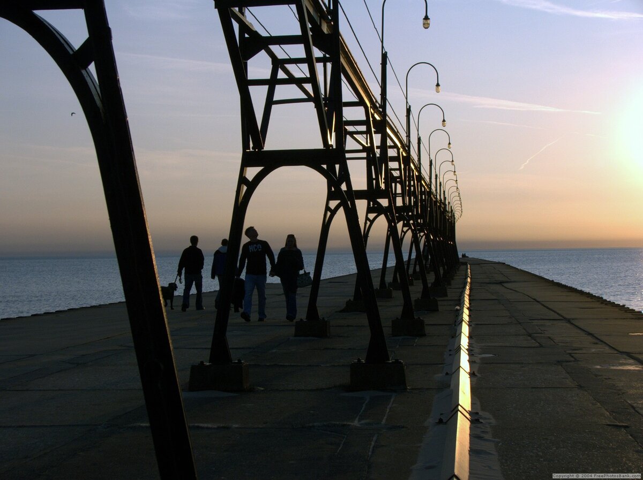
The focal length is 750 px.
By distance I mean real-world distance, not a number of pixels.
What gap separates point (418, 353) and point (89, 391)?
16.9 feet

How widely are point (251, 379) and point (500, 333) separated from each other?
22.5ft

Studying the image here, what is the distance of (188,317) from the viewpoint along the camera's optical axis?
62.0 ft

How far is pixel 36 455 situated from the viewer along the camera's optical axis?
19.4 ft

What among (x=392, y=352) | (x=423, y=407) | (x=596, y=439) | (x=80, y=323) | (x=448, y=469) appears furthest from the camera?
(x=80, y=323)

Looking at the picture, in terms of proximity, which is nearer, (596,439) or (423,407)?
(596,439)

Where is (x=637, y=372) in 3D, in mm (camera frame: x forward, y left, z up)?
(9750, -4127, -1726)

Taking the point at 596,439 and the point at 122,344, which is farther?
the point at 122,344

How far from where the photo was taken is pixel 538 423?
6816mm

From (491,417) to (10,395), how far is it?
5.30 m

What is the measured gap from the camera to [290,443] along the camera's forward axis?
6195 millimetres

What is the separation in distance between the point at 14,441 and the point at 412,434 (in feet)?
11.1

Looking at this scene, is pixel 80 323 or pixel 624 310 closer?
pixel 80 323

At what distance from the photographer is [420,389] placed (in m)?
8.55

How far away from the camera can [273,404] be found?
779 centimetres

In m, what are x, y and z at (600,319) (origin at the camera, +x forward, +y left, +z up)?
(18.58, -6.93, -1.97)

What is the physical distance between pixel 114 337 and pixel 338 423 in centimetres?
875

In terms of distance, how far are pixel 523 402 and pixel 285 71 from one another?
5.75m

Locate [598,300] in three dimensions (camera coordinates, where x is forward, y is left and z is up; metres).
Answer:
(28.03, -10.38, -2.27)

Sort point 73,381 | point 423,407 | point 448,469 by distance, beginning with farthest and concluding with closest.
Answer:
point 73,381 → point 423,407 → point 448,469

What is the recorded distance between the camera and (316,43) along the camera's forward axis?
10102mm

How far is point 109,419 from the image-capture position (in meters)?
7.12

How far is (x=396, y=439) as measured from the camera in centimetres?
629
